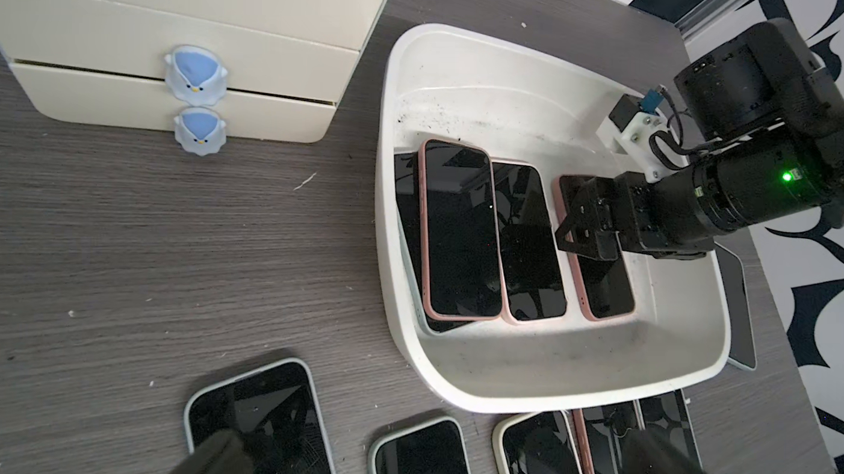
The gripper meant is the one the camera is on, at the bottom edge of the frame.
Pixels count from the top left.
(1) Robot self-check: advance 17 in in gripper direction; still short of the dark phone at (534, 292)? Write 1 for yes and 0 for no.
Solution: 0
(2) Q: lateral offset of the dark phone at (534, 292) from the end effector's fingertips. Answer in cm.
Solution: Something like 10.0 cm to the right.
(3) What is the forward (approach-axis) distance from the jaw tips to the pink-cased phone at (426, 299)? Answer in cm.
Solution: Something like 19.6 cm.
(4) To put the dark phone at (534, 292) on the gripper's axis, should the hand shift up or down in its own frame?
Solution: Shift down.
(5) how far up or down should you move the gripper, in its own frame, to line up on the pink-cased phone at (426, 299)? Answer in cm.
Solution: It's 10.0 cm down in the gripper's frame.
